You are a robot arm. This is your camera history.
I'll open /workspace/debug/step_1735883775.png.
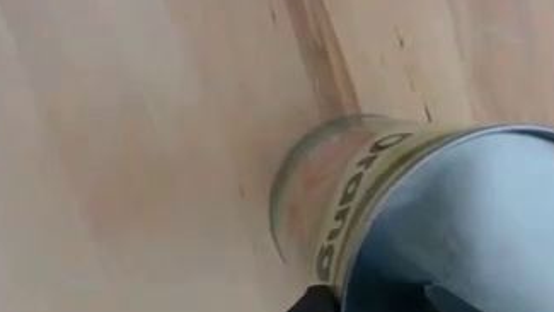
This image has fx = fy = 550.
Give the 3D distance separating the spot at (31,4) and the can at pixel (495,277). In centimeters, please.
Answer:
14.8
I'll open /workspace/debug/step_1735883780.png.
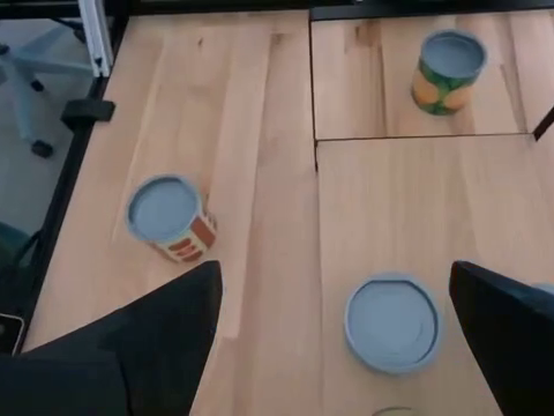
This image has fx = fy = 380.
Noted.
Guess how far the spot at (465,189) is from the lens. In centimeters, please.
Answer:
30.9
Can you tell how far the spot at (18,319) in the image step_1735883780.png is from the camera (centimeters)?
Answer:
34.2
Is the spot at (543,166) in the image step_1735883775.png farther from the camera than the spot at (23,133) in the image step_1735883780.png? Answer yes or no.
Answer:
No.
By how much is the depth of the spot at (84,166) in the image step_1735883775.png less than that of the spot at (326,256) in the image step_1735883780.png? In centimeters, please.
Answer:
12.4
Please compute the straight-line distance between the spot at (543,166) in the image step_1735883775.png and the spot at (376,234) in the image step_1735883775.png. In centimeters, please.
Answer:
3.8
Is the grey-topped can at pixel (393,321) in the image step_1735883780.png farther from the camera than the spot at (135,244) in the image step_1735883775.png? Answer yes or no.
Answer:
Yes.
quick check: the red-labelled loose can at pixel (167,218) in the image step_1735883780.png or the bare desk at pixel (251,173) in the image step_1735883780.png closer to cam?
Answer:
red-labelled loose can
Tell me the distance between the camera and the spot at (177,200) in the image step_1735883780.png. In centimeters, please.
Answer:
32.8
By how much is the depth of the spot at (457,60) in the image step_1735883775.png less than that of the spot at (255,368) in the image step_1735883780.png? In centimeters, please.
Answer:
12.0
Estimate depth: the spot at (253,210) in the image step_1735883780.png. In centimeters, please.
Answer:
37.5
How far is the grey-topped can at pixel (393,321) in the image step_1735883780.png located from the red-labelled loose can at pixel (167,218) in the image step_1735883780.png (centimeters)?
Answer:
19.7
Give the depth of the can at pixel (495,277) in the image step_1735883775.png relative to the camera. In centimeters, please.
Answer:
10.7
